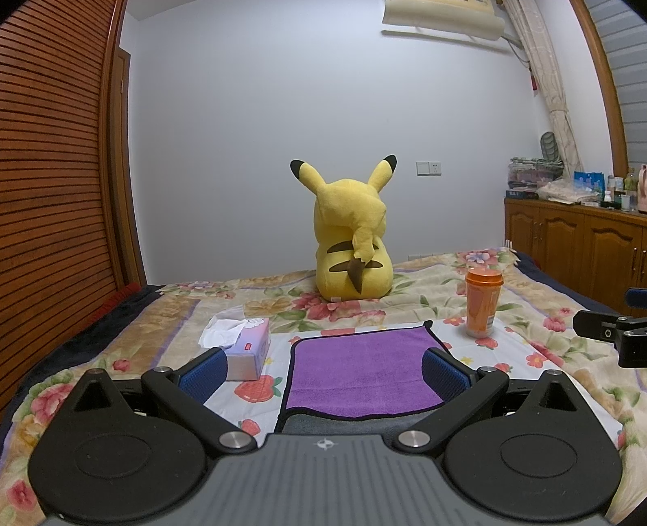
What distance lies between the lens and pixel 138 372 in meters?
0.52

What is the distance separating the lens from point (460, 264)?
1127 mm

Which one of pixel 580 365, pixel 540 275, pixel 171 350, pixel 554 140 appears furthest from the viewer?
pixel 554 140

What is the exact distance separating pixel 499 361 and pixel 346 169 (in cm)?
158.7

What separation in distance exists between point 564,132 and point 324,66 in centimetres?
163.3

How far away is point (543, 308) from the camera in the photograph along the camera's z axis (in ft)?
2.24

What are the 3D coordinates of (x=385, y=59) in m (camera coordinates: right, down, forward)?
(0.406, -1.382, 1.677)

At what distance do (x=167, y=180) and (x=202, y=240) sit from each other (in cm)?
48.9

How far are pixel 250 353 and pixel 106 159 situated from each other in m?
0.88

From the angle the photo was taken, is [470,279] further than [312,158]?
No

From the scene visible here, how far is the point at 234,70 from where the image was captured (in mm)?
1651

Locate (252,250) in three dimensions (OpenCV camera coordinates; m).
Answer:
(-0.458, -0.085, 1.933)

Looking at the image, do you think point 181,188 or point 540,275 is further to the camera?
point 181,188

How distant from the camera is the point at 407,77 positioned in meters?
1.71

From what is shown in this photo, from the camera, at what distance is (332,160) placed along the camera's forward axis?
1.83 metres

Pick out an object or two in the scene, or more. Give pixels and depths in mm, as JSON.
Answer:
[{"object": "floral bedspread", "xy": [153, 336], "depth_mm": 670}, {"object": "yellow plush toy", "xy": [353, 239], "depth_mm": 885}, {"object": "tissue box", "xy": [247, 349], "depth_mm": 496}, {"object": "purple towel", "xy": [361, 371], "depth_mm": 497}, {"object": "wooden cabinet", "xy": [576, 239], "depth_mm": 1192}, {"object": "orange lidded cup", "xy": [483, 302], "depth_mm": 546}]

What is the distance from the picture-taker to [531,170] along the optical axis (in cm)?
157.6

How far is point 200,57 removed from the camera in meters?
1.61
